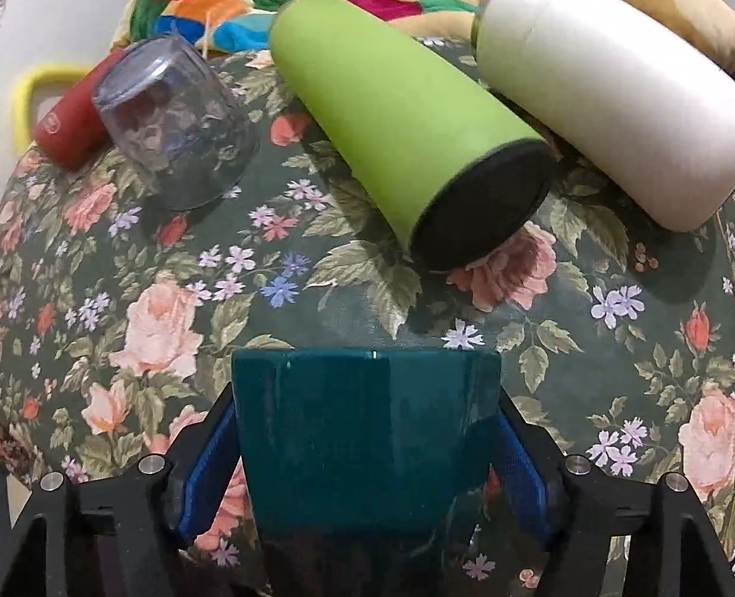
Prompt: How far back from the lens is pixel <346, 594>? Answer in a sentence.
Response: That's 76 mm.

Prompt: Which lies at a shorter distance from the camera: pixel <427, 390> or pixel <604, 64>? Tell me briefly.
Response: Pixel <427, 390>.

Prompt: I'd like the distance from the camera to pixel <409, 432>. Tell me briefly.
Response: Roughly 76 mm from the viewpoint.

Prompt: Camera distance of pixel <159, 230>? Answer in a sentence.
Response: I'd estimate 188 mm.

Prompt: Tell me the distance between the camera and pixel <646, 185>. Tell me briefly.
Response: 118 mm, roughly.

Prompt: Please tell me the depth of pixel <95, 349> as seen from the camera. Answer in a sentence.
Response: It's roughly 167 mm from the lens.

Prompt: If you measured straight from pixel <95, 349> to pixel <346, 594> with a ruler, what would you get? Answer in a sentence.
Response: I get 180 mm.

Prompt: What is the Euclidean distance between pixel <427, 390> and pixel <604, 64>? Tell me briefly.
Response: About 140 mm apart.

